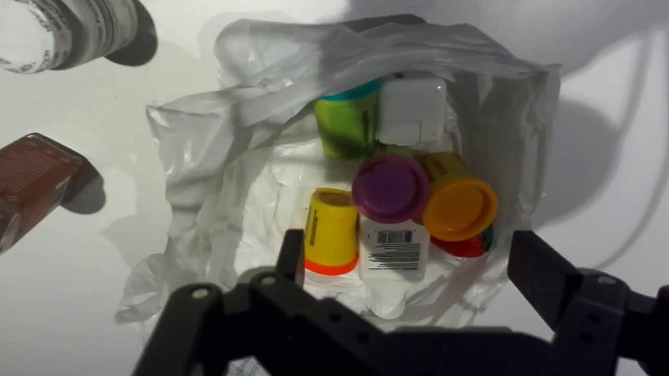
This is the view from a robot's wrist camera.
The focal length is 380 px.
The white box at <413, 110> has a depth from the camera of 25.0 centimeters.
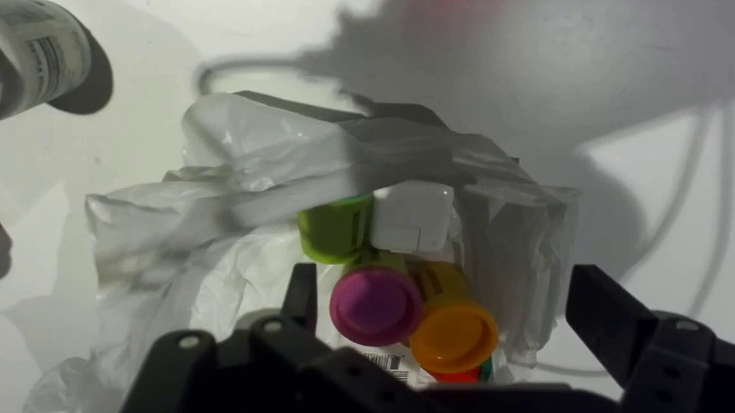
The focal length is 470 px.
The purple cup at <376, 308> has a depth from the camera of 25.8 centimeters.
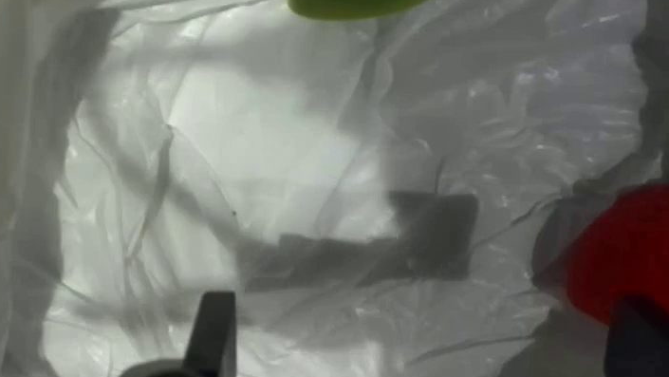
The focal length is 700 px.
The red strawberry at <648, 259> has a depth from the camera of 19.3 centimeters.
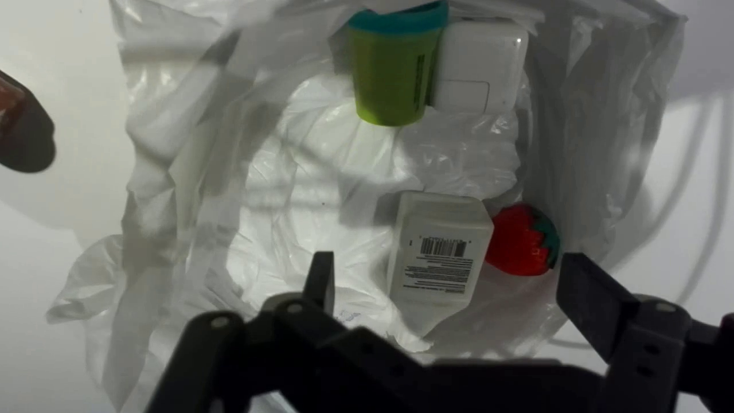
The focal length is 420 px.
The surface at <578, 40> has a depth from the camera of 19.5 centimeters.
